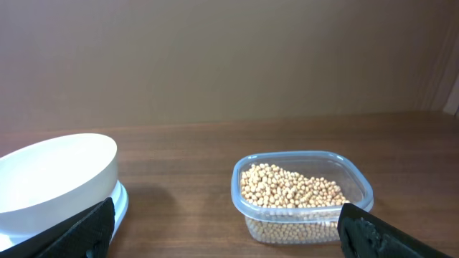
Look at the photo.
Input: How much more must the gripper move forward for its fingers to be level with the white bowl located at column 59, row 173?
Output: 22.8 cm.
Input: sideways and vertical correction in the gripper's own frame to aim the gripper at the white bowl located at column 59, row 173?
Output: Left by 26.5 cm and down by 14.4 cm.
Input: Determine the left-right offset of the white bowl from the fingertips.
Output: Left by 26.5 cm.
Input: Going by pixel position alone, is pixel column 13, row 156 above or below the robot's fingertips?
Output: Above.
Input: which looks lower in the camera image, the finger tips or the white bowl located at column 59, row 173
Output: The finger tips.
